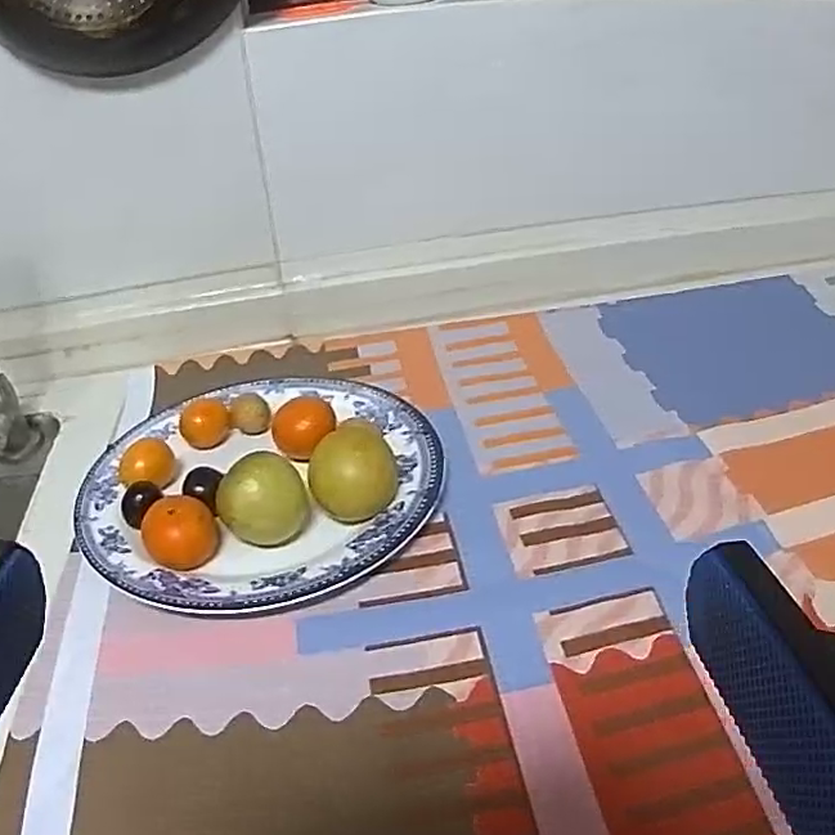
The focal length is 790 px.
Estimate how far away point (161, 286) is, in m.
0.614
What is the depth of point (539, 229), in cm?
62.7
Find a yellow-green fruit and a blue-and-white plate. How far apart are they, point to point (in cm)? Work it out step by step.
Yellow-green fruit: pixel (349, 468), depth ≈ 40.3 cm
Blue-and-white plate: pixel (248, 578), depth ≈ 38.3 cm
Difference across the image ≈ 7.4 cm
Depth difference = 40.3 - 38.3 = 2.0 cm
Straight-line distance = √(difference across the image² + depth difference²) = √(7.4² + 2.0²) = 7.7 cm
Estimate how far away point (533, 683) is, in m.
0.309
